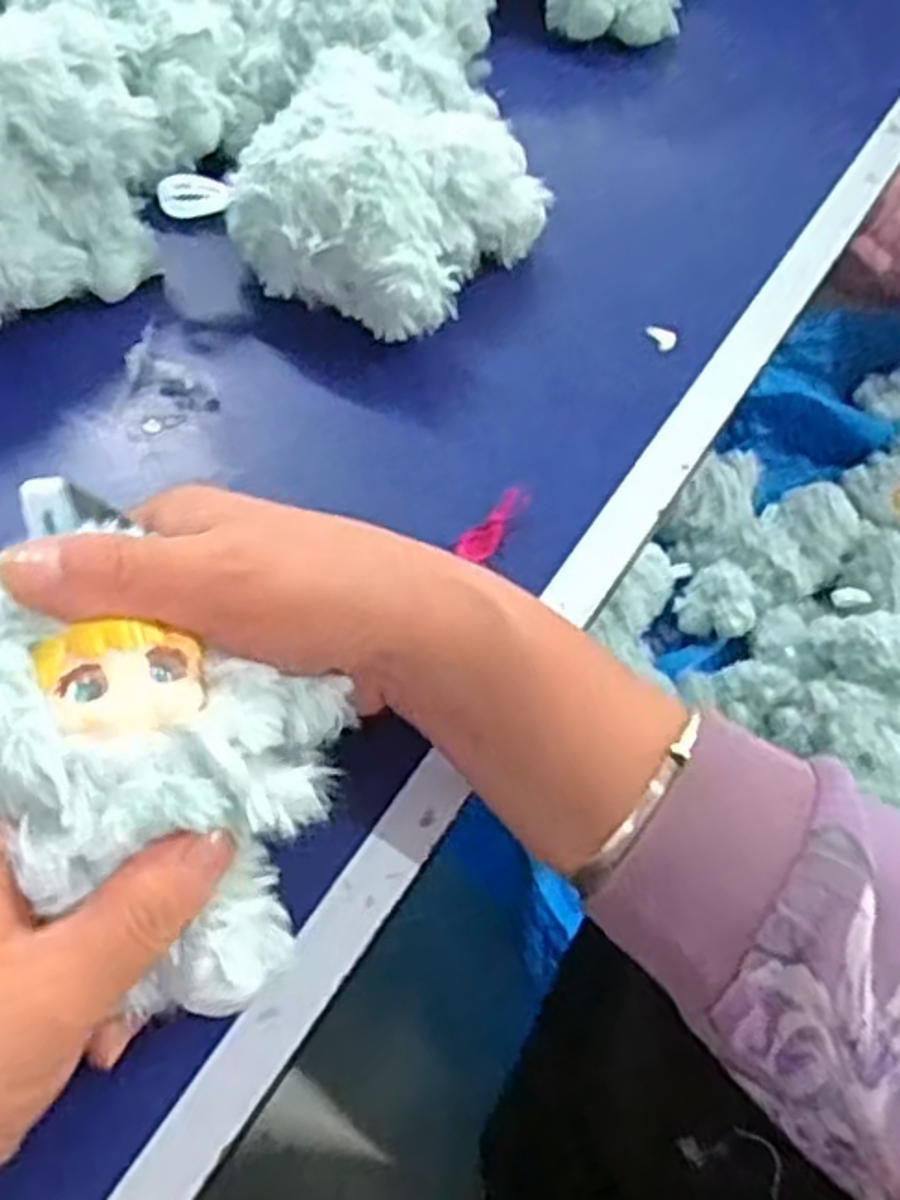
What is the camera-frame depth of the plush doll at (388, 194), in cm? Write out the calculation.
Edges: (460, 74), (274, 297)
Actual size parallel to the image plane: about 12.5 cm
Size in the image = sqrt((460 - 274)^2 + (297 - 74)^2) = 290 px
Focal length: about 1070 px
Depth = focal length * actual size / size in the image = 1070 * 12.5 / 290 = 46.1 cm
